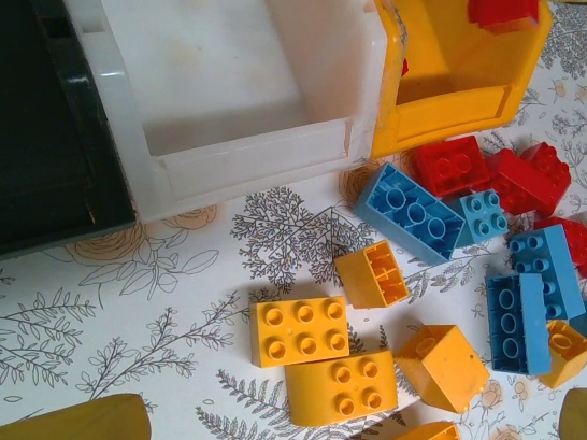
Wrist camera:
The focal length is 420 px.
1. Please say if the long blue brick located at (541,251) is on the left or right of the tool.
right
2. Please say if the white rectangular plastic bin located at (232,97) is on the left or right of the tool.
left
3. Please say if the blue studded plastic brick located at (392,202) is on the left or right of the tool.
right
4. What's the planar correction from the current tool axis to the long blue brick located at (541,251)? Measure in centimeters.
right 12.9 cm; down 4.9 cm
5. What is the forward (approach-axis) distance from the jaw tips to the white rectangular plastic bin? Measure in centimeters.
around 17.8 cm
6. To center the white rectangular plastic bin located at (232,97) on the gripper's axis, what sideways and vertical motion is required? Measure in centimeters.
left 6.7 cm; up 5.0 cm
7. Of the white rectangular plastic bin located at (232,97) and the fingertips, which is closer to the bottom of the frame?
the fingertips
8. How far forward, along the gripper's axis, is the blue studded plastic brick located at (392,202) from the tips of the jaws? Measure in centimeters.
around 17.4 cm
